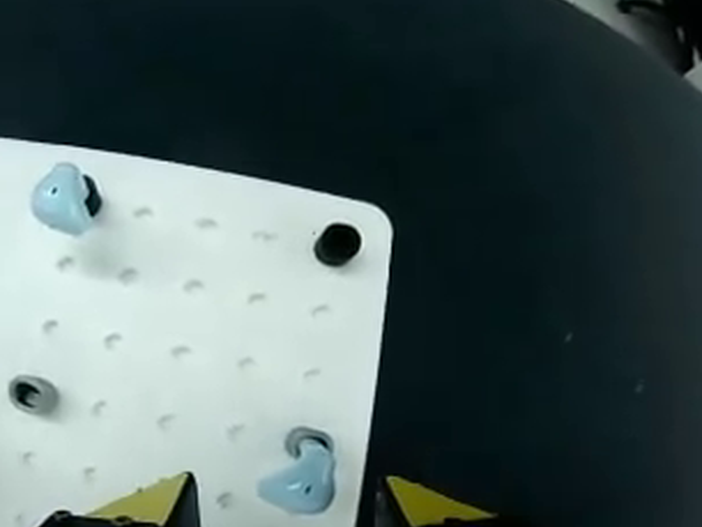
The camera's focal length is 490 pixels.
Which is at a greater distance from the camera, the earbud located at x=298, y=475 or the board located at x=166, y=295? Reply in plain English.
The board is farther.
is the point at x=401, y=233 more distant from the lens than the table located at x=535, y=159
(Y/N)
N
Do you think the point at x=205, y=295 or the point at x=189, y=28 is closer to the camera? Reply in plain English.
The point at x=205, y=295 is the nearer one.
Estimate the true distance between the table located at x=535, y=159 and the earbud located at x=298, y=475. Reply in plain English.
Straight line: 17.0 cm.
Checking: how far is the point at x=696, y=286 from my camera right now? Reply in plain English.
22.8 cm.
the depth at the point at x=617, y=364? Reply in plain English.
It's 19.2 cm away.
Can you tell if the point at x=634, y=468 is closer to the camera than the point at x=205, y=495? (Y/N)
N
